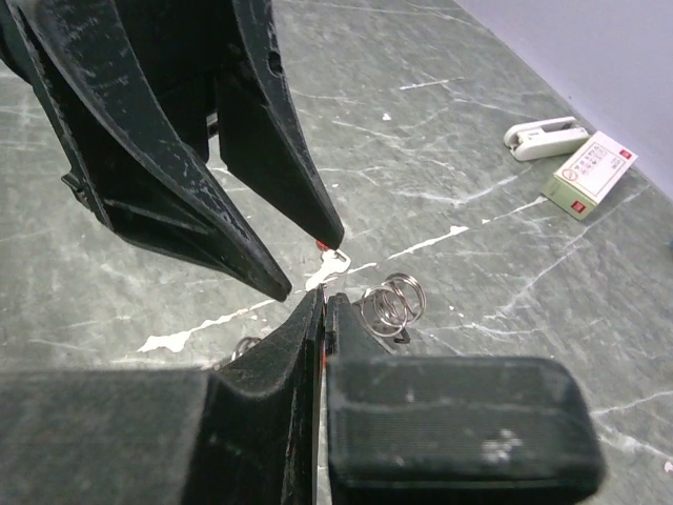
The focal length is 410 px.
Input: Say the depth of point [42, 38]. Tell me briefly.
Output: Approximately 105 mm.
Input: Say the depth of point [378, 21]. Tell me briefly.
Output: Approximately 636 mm.
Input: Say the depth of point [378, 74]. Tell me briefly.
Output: Approximately 560 mm.
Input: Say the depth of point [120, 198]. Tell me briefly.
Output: Approximately 160 mm.
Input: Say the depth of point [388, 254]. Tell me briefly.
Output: Approximately 402 mm.
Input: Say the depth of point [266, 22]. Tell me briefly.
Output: Approximately 156 mm.
